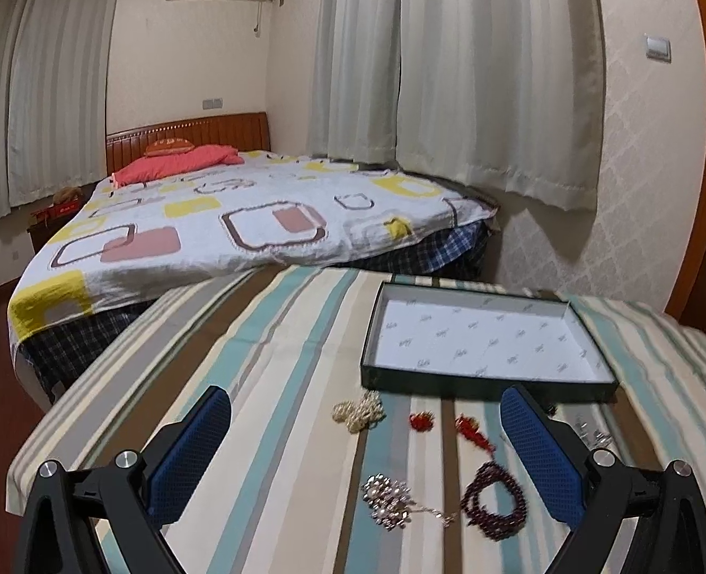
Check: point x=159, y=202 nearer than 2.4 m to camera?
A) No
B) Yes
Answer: B) Yes
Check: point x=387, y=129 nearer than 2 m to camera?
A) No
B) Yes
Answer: B) Yes
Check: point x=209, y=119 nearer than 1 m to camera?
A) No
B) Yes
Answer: A) No
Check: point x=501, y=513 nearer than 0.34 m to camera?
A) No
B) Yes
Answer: B) Yes
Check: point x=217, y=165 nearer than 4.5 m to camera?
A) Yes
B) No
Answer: A) Yes
